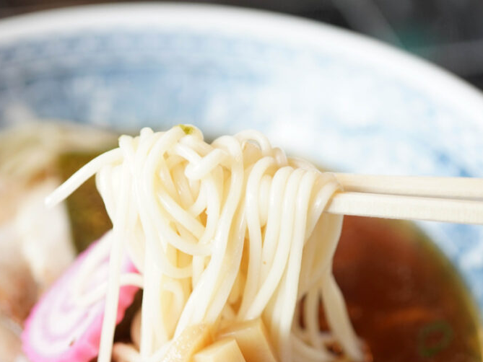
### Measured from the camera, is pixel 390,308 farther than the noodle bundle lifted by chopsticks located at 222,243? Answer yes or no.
Yes

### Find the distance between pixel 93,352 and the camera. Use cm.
26.2 centimetres

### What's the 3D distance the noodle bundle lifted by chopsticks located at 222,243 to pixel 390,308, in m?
0.087 metres

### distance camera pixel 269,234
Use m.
0.243 metres

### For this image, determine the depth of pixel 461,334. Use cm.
29.0 centimetres

